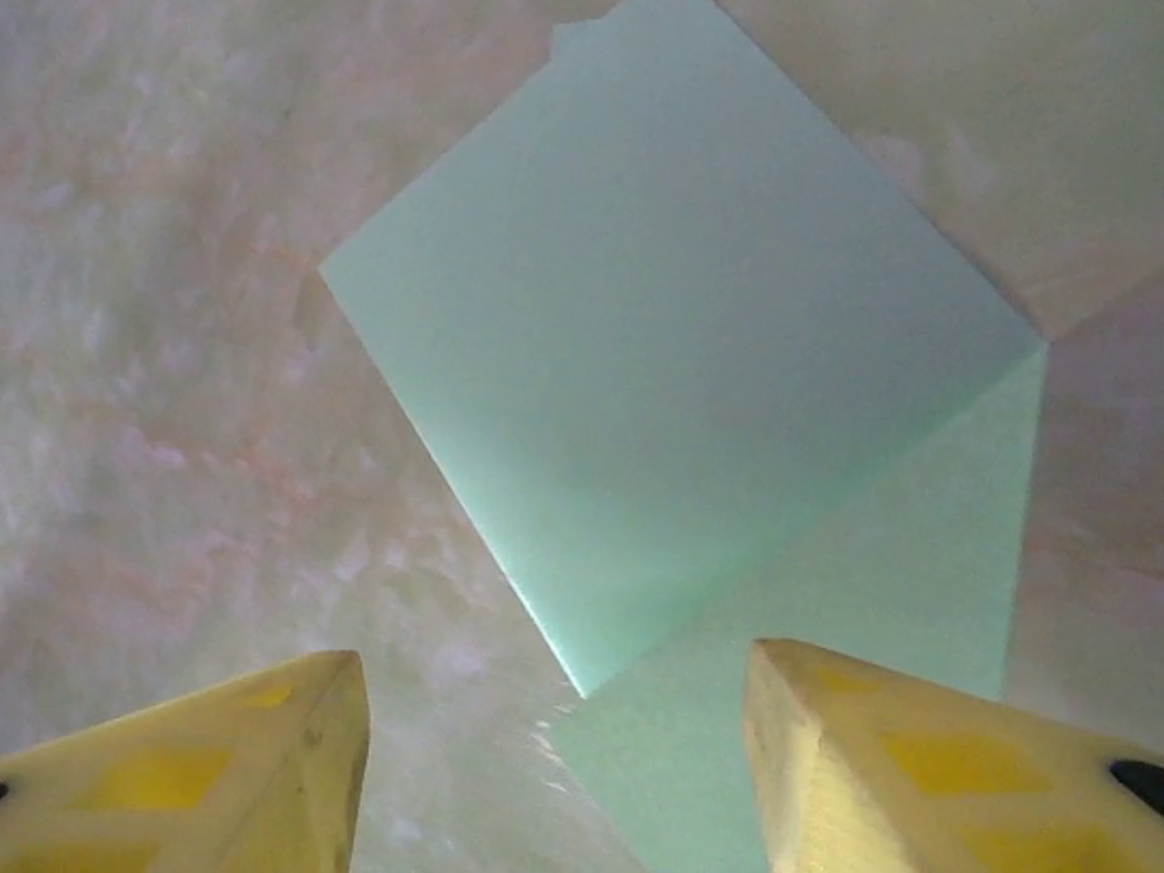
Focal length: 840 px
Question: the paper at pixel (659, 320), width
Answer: 10.8 cm

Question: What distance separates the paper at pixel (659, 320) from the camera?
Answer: 16.2 cm

